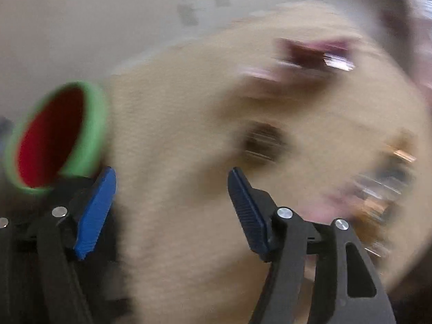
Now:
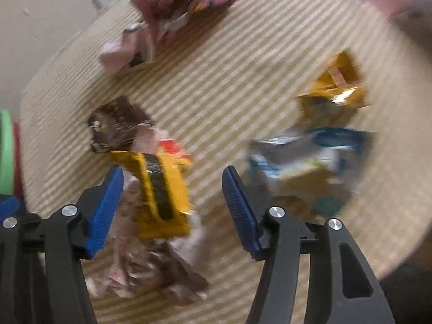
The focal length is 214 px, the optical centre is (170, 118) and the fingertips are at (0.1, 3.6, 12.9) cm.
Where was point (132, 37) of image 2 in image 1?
[283, 73]
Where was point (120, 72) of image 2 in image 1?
[258, 96]
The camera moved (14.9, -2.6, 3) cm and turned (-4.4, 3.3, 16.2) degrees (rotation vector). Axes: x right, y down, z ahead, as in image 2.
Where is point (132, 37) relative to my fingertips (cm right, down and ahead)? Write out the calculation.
Match in image 1: (283, 73)
Lens distortion: too large to triangulate
Estimated depth ≈ 21.4 cm
Right of the camera ≈ -4.1 cm
Down from the camera ≈ -8.7 cm
Offset = (right, down, depth) - fingertips = (-4.1, -8.7, 21.4) - (0.1, 3.6, 12.9) = (-4.2, -12.3, 8.5) cm
Between the fingers? no
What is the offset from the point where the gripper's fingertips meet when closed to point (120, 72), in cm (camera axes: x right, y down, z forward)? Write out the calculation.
Match in image 1: (258, 96)
Lens distortion: too large to triangulate
Estimated depth ≈ 24.2 cm
Right of the camera ≈ -6.0 cm
Down from the camera ≈ -5.4 cm
Offset = (right, down, depth) - fingertips = (-6.0, -5.4, 24.2) - (0.1, 3.6, 12.9) = (-6.1, -9.0, 11.3) cm
Between the fingers? no
